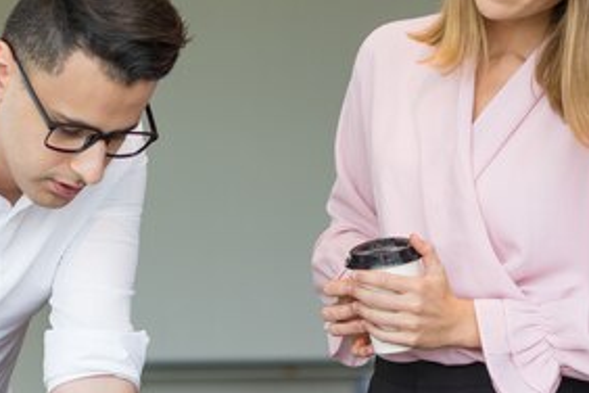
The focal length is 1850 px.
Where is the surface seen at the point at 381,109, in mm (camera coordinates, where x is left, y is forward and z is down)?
(-107, 2295, -107)

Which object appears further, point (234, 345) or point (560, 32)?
point (234, 345)

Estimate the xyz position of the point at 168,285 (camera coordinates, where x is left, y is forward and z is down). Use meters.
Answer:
(0.58, 8.51, 0.41)

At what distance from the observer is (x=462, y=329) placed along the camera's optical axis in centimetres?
206

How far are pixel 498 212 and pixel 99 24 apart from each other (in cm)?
55

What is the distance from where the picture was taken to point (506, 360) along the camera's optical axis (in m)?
2.06

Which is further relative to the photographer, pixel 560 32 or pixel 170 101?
pixel 170 101

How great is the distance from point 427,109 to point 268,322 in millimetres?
6285

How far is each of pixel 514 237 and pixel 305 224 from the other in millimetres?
6403

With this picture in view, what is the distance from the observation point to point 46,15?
191cm

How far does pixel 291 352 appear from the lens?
8485 millimetres

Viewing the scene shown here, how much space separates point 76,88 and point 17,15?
0.41ft

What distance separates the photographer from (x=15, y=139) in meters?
1.98

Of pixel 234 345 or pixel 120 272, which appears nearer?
pixel 120 272

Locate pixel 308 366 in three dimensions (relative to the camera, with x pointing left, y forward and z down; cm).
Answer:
(-6, 857, 79)

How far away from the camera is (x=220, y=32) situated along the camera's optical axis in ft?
28.4

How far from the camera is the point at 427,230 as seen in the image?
7.23ft

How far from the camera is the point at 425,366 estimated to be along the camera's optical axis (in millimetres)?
2148

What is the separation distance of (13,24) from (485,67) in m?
0.63

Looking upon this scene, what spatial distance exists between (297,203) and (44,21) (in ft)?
21.9

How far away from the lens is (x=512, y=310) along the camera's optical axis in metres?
2.09
